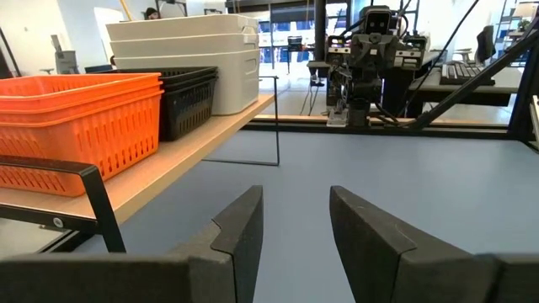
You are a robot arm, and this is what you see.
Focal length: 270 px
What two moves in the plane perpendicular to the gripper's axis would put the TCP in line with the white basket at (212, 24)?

Aligning the claw with the white basket at (212, 24) in gripper coordinates takes 8.5 centimeters to the left and 9.2 centimeters up.

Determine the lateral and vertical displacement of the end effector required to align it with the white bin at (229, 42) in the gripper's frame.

Needs 6.6 centimeters to the left and 7.1 centimeters up to point at the white bin at (229, 42).

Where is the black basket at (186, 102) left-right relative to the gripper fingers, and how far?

10.3 centimeters to the left or so.

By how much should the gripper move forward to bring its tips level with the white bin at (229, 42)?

That'd be 28.2 centimeters.

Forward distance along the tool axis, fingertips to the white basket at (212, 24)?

About 27.8 centimeters along the axis.

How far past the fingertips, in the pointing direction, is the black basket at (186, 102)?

Approx. 20.0 centimeters.

